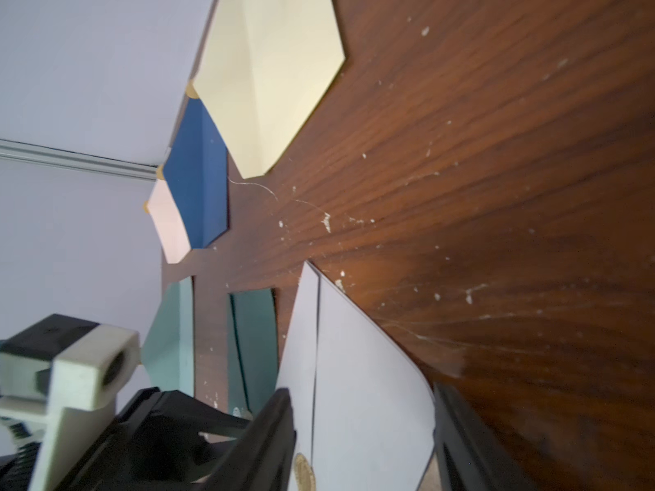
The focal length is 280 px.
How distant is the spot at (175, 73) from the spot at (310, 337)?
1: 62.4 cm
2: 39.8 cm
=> 1: 62.4 cm
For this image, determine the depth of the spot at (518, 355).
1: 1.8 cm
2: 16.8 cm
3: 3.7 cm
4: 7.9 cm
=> 4: 7.9 cm
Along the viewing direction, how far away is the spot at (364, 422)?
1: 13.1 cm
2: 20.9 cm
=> 1: 13.1 cm
